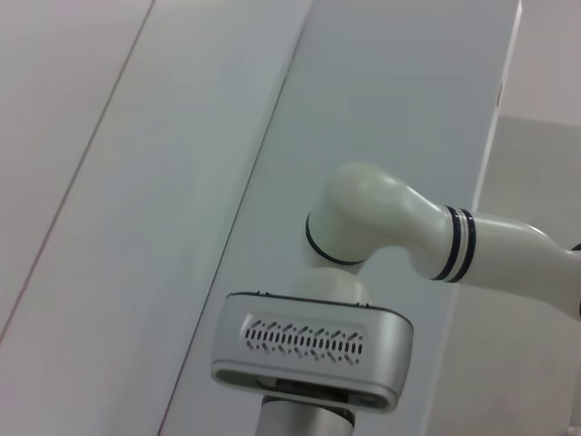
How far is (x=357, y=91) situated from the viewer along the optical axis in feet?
3.29

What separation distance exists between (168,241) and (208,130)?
184 millimetres

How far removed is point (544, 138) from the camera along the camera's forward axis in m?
1.84

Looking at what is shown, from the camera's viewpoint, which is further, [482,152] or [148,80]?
[482,152]

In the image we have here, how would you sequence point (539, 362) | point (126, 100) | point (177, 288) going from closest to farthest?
point (126, 100)
point (177, 288)
point (539, 362)

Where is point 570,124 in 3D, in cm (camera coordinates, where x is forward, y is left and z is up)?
(183.2, -93.8, 31.4)

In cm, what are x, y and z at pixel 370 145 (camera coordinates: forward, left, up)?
(95.1, -14.8, 12.9)

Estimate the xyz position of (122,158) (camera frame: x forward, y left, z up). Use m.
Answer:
(0.684, 0.200, 0.077)

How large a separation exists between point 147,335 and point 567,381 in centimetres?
125.4

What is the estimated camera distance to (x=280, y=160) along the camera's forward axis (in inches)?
39.60

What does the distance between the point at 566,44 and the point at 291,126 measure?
1.40 metres

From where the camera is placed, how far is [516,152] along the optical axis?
1.85m

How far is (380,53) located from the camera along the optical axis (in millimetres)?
1016

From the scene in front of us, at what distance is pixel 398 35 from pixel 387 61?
5.6cm

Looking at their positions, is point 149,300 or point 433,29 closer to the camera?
point 149,300

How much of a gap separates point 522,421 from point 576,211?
25.89 inches

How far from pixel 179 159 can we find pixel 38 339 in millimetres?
313

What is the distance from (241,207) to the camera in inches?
39.19

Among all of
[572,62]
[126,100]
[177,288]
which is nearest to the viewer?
[126,100]

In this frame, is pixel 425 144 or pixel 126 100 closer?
pixel 126 100

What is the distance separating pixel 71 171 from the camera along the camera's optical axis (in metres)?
0.61

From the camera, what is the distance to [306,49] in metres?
1.08

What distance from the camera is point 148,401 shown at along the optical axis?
0.83 metres
